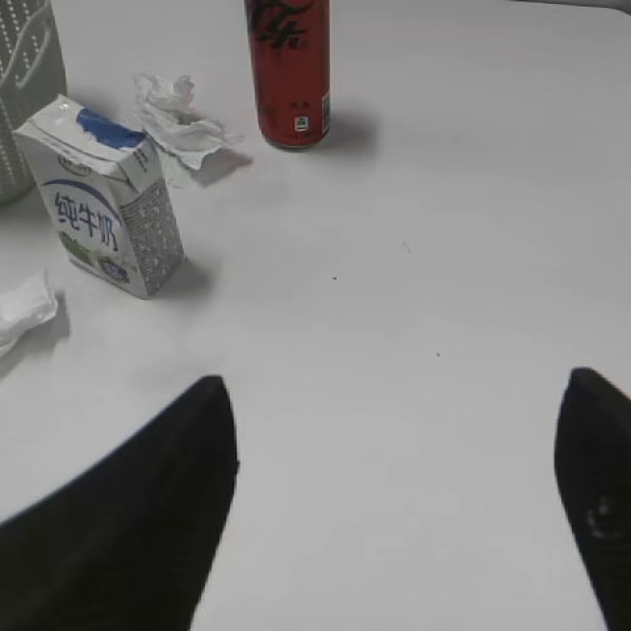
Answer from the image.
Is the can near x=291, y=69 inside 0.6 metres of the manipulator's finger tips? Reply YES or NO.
YES
